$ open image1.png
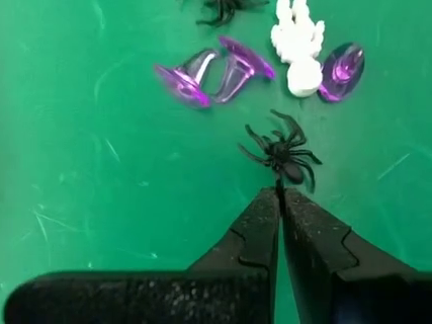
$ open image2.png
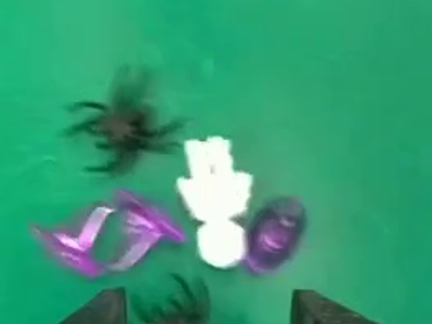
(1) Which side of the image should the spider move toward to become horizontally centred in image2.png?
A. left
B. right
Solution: B.
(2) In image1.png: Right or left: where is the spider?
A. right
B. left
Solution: A.
